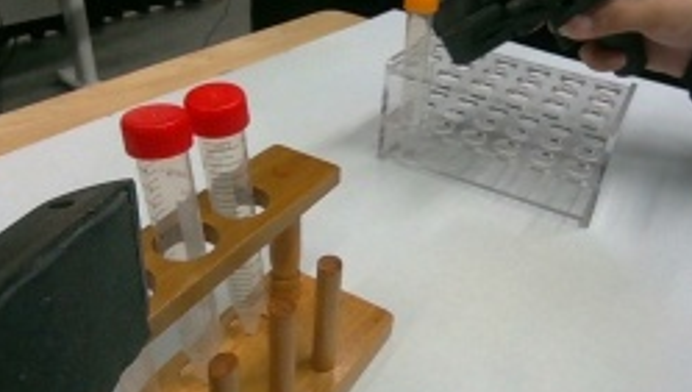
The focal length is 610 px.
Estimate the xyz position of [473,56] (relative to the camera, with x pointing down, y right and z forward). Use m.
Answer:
(-0.086, 0.080, 0.369)

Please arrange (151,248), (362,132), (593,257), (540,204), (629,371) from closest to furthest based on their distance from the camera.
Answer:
1. (151,248)
2. (629,371)
3. (593,257)
4. (540,204)
5. (362,132)

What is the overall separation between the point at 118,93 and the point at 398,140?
27.8 cm

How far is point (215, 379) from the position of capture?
7.23 inches

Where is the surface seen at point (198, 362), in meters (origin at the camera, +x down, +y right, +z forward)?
(0.066, -0.058, 0.244)

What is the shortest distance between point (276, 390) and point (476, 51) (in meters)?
0.238

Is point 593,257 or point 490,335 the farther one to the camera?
point 593,257

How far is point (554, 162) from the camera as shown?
372mm

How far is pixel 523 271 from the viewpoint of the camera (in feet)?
1.118

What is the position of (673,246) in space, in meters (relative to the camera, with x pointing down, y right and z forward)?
(0.032, 0.206, 0.366)

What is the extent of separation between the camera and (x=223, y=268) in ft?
0.689

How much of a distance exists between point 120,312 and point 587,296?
293 mm

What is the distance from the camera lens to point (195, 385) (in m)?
0.249

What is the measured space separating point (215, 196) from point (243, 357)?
3.17 inches

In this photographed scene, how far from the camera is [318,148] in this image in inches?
17.54

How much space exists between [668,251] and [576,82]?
0.128m

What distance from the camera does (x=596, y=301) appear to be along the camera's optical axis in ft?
1.058

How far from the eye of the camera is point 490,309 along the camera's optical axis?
314 millimetres

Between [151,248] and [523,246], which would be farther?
[523,246]

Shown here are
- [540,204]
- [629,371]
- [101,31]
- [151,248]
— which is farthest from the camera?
[101,31]

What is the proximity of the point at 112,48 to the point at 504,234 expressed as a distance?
83.76 inches

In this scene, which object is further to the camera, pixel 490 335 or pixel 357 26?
pixel 357 26

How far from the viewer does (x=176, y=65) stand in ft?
2.005
